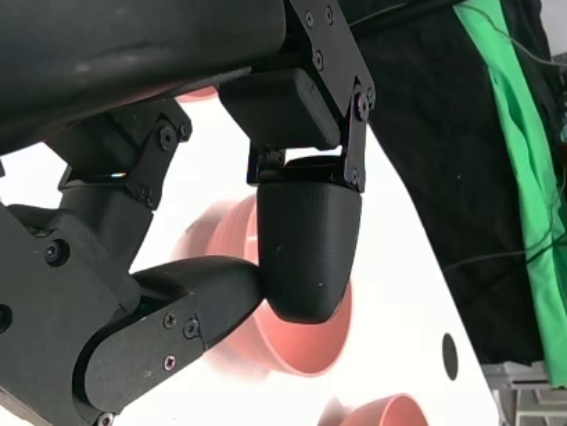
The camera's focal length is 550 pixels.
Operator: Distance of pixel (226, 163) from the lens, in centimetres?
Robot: Roughly 38.0 cm from the viewpoint.
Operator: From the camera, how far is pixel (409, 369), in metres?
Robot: I'd estimate 0.576 m.
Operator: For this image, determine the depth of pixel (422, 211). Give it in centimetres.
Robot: 96.7 cm.
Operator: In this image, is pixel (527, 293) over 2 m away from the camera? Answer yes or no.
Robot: no
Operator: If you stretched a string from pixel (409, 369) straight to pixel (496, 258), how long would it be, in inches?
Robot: They're about 18.5 in apart.
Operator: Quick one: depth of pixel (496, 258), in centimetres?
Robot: 96.8 cm or so.
